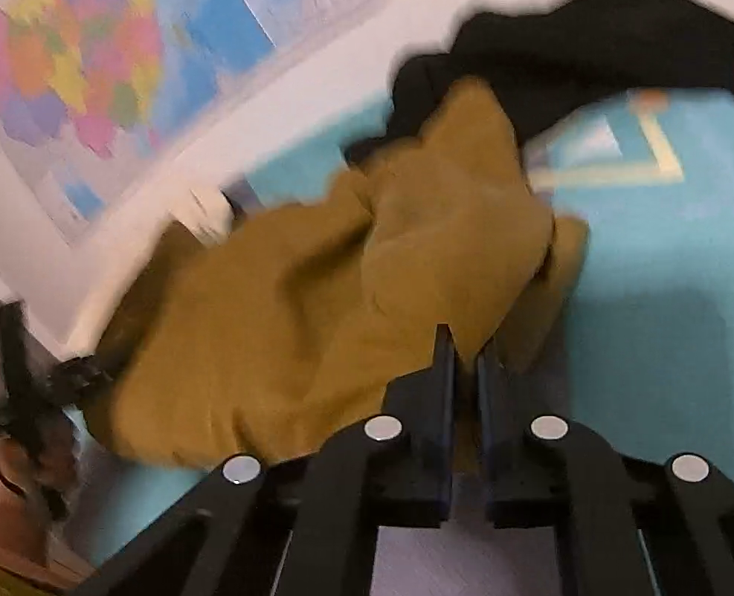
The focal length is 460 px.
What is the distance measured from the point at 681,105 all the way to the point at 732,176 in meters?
0.078

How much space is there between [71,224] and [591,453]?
100.2 cm

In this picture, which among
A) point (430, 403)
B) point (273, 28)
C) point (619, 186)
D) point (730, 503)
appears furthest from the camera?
point (273, 28)

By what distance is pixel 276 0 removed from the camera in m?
0.433

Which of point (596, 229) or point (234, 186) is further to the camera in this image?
point (234, 186)

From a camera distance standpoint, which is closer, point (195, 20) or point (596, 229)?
point (596, 229)

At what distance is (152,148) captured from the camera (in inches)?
24.61

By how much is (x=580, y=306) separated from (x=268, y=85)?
1.559ft

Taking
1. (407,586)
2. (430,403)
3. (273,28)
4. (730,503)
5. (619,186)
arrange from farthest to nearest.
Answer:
1. (273,28)
2. (619,186)
3. (407,586)
4. (430,403)
5. (730,503)

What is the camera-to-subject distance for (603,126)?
248 mm

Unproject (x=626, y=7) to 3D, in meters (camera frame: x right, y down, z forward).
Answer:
(0.171, -0.198, 0.227)

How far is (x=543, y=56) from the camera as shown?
0.247 meters

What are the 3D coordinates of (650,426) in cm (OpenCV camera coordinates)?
(10.1, 5.2, 14.1)

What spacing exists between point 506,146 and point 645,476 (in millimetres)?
224

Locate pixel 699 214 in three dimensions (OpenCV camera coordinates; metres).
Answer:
(0.155, -0.036, 0.170)

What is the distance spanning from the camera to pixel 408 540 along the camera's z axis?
16.7cm

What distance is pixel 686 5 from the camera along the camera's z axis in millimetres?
203

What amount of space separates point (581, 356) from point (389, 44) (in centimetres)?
39.9

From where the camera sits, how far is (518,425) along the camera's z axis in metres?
0.082

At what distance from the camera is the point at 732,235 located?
152mm

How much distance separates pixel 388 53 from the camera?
44.8cm

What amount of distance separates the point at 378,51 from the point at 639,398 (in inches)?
17.33

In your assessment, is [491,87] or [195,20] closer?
[491,87]
